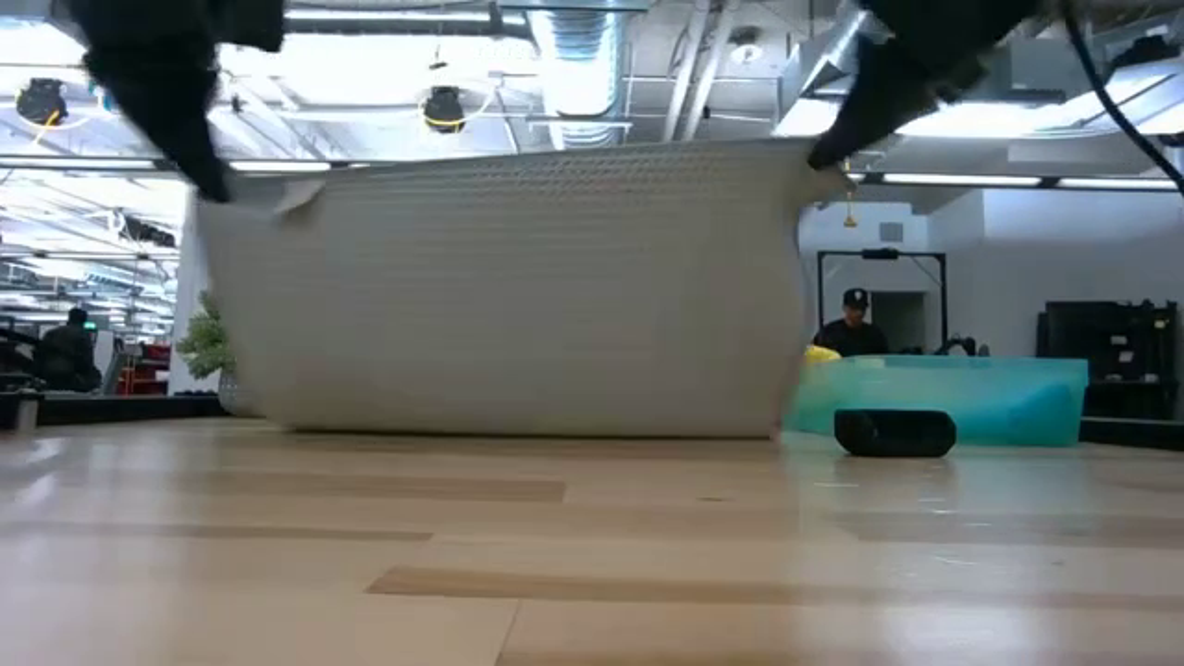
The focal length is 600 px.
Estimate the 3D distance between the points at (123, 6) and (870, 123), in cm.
39.0
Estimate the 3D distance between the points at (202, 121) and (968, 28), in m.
0.41
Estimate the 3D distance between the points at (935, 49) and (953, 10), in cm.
1.6
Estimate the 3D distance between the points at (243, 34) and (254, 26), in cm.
2.1
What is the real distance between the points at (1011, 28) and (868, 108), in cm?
7.5
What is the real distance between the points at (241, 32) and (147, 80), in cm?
7.8
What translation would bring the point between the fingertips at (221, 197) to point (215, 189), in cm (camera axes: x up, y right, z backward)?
0.3, 0.1, 0.7
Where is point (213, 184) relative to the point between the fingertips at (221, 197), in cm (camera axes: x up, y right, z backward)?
0.6, 0.1, 0.9
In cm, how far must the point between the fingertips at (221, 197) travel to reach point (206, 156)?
2.7
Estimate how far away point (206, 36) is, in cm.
30.1
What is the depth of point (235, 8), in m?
0.36
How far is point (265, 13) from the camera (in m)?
0.37
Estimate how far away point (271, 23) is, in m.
0.37
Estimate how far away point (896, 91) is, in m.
0.35
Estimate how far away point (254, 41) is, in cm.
40.4
